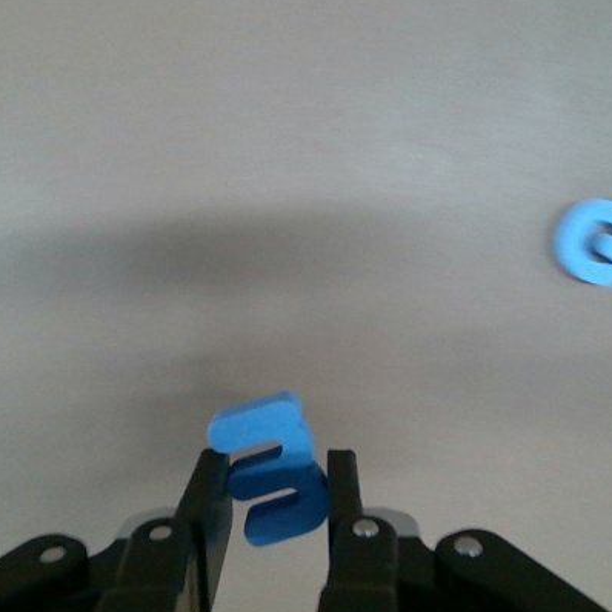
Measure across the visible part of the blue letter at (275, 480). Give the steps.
Actual span ~ 3.6 cm
Edges: (247, 403), (296, 536)
Span in pixels = sqrt((296 - 247)**2 + (536 - 403)**2) = 142 px
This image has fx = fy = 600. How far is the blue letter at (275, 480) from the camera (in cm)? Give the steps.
Depth = focal length * actual span / span in pixels = 600 * 3.6 / 142 = 15.2 cm
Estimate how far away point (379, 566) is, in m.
0.104
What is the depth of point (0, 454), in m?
0.251
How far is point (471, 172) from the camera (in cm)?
22.7
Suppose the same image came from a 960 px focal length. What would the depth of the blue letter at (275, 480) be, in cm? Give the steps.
Depth = focal length * actual span / span in pixels = 960 * 3.6 / 142 = 24.3 cm
